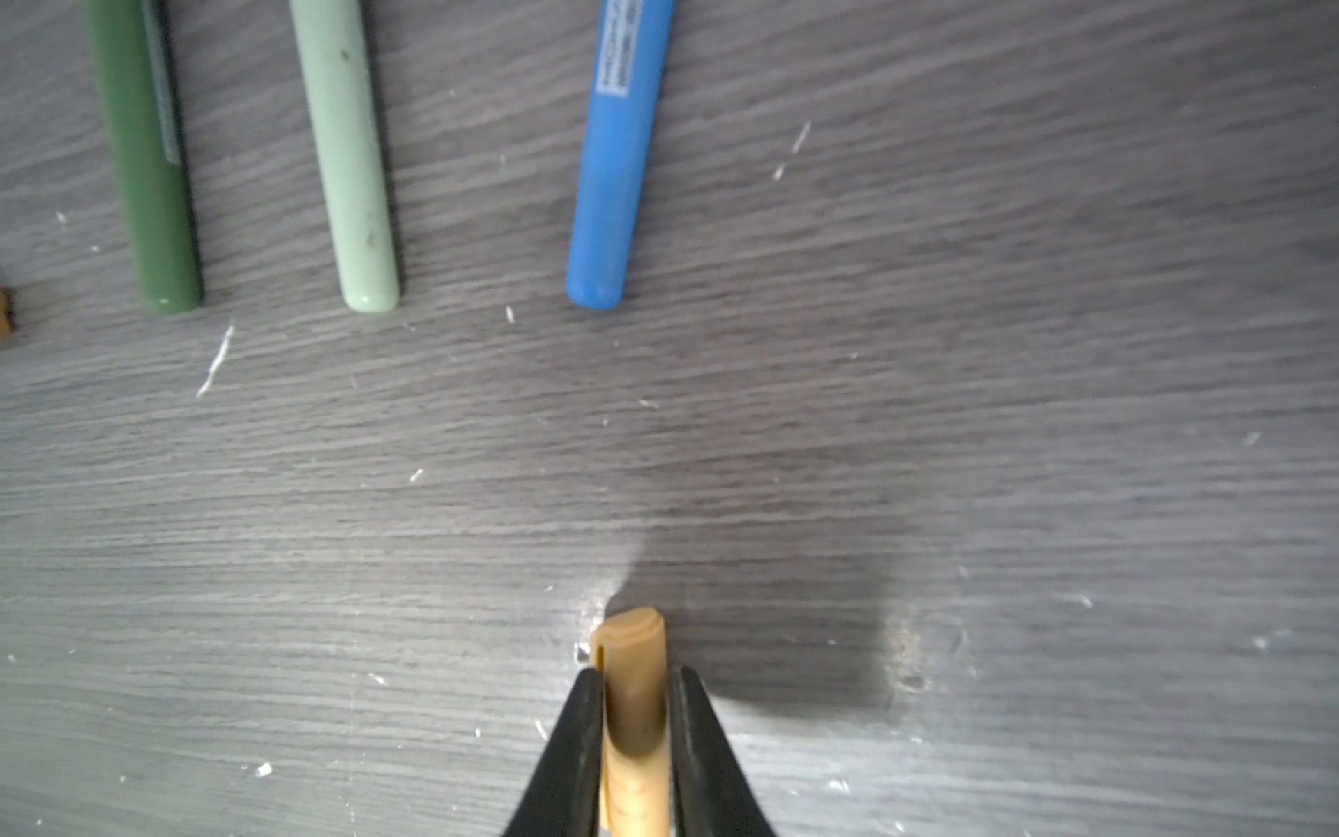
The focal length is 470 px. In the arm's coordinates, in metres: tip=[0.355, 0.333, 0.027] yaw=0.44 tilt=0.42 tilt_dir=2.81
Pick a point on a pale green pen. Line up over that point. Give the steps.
Pale green pen: at (365, 298)
Spot straight below the gripper: (634, 691)
Error right in the image ≈ -0.056 m
Error up in the image ≈ 0.074 m
Image right, in the arm's axes = (cos(yaw), sin(yaw)) = (cos(0.44), sin(0.44)) = (0.905, 0.426)
Image up, in the arm's axes = (-sin(yaw), cos(yaw)) = (-0.426, 0.905)
Move = error right * image right + error up * image up = -0.056 * (0.905, 0.426) + 0.074 * (-0.426, 0.905) = (-0.082, 0.043) m
New position = tip + move = (0.355, 0.333) + (-0.082, 0.043) = (0.273, 0.376) m
Distance to move = sqrt((-0.082)^2 + 0.043^2) = 0.093 m
Lined up before moving (within 0.02 m)? 0.093 >= 0.02, so no
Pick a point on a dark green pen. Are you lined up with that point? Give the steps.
Dark green pen: at (127, 33)
Spot straight below the gripper: (634, 691)
Error right in the image ≈ -0.109 m
Error up in the image ≈ 0.125 m
Image right, in the arm's axes = (cos(yaw), sin(yaw)) = (cos(0.44), sin(0.44)) = (0.905, 0.426)
Image up, in the arm's axes = (-sin(yaw), cos(yaw)) = (-0.426, 0.905)
Move = error right * image right + error up * image up = -0.109 * (0.905, 0.426) + 0.125 * (-0.426, 0.905) = (-0.152, 0.067) m
New position = tip + move = (0.355, 0.333) + (-0.152, 0.067) = (0.203, 0.400) m
Distance to move = sqrt((-0.152)^2 + 0.067^2) = 0.166 m
Lined up (within 0.02 m)? 0.166 >= 0.02, so no
